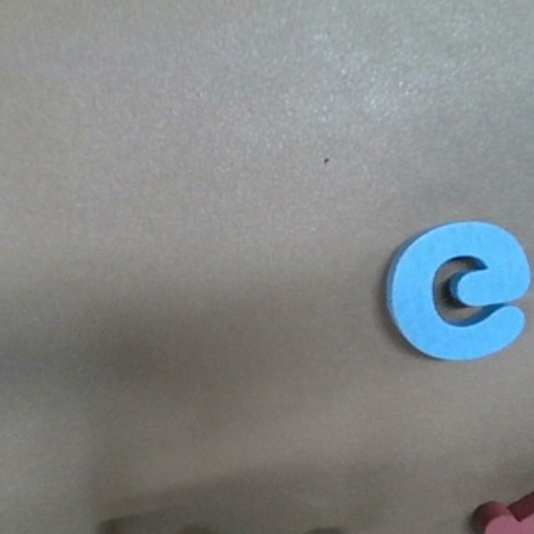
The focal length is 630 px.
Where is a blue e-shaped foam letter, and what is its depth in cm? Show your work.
Pixel: (500, 277)
Opposite edges: (388, 290), (526, 290)
Size in the image = 526 − 388 = 138 px
True size ≈ 3.1 cm
Depth = focal length × true size / size in the image = 630 × 3.1 / 138 = 14.2 cm
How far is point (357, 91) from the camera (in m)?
0.139
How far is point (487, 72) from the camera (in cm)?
13.9
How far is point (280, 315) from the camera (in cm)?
14.9
